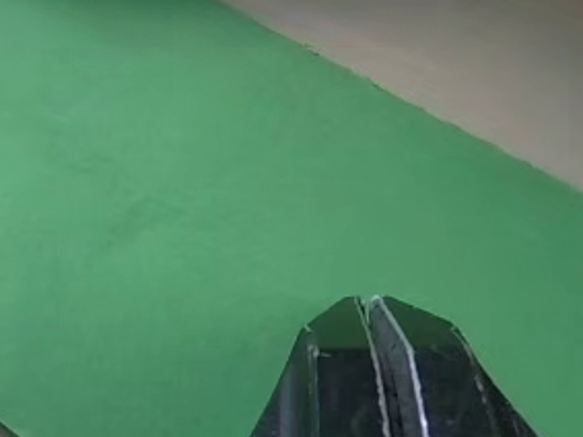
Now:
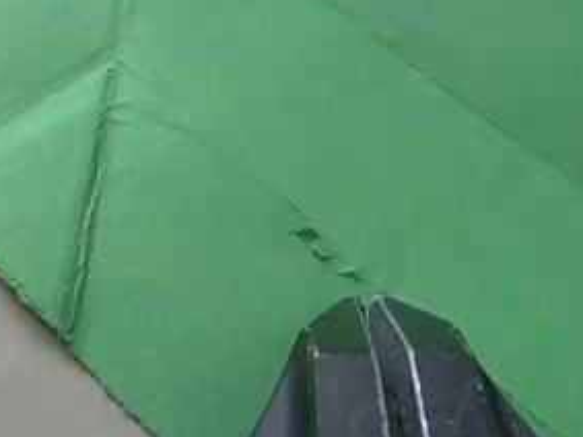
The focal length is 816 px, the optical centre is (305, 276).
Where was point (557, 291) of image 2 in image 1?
[438, 229]
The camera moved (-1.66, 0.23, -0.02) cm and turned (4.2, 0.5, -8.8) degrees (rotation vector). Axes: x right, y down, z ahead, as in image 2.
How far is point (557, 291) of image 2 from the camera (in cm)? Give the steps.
Match in image 1: (438, 229)
Lens distortion: small
With the camera's turn undone = (438, 229) rotated by (-4.2, -0.5, 8.8) degrees = (432, 309)
Shift in x = 432 − 557 = -125 px
Pixels from centre = 432 − 305 = 127 px
Depth = (focal length × move right − pixels from centre × move ahead) ÷ shift = (816 × (-1.66) − 127 × (-0.02)) ÷ (-125) = (-1354.56 − (-2.54)) ÷ (-125) = -1352.02 ÷ (-125) = 10.8 cm
